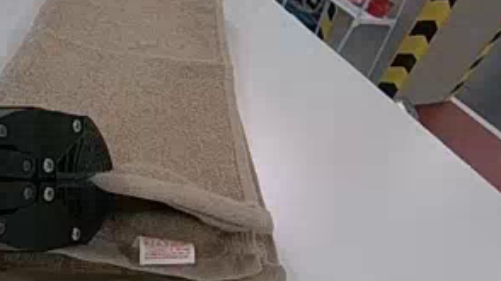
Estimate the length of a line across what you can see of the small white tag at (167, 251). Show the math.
Actual span ≈ 2.9 cm
Edges: (140, 251), (193, 251)
Span in the image = 193 − 140 = 53 px
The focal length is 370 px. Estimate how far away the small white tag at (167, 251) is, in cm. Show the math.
Distance = focal length × actual span / span in the image = 370 × 2.9 / 53 = 20.2 cm
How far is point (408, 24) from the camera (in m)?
2.001
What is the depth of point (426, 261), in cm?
26.9
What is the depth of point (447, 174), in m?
0.362
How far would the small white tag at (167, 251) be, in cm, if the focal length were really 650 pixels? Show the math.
Distance = focal length × actual span / span in the image = 650 × 2.9 / 53 = 35.6 cm
